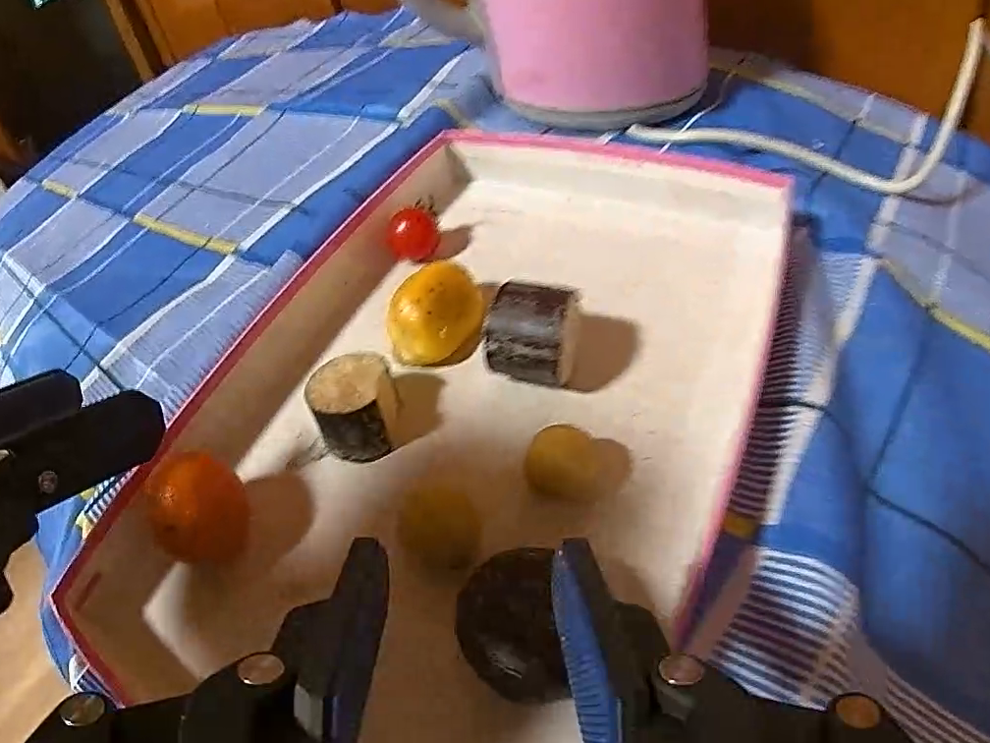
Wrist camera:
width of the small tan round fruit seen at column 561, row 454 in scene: 2cm.
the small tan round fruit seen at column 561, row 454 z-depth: 18cm.
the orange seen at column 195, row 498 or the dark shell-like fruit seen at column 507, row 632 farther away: The orange.
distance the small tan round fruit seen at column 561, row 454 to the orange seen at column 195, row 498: 12cm.
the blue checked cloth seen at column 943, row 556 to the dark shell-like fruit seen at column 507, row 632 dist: 15cm.
